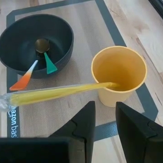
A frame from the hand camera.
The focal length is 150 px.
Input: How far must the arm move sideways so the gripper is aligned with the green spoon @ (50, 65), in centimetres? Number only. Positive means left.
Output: 8.1
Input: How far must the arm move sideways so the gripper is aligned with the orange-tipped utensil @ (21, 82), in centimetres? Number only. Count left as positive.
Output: 11.5
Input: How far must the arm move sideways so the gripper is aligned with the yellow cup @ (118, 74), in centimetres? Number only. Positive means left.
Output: -4.0
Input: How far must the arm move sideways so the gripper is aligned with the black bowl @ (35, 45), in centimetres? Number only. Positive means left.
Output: 14.2
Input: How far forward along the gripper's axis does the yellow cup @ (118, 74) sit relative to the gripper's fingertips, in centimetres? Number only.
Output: 17.4
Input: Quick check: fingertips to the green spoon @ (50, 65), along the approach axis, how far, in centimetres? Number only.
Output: 14.4
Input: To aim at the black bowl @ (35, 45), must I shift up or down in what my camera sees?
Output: up
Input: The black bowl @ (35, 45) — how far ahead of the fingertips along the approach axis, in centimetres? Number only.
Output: 24.7
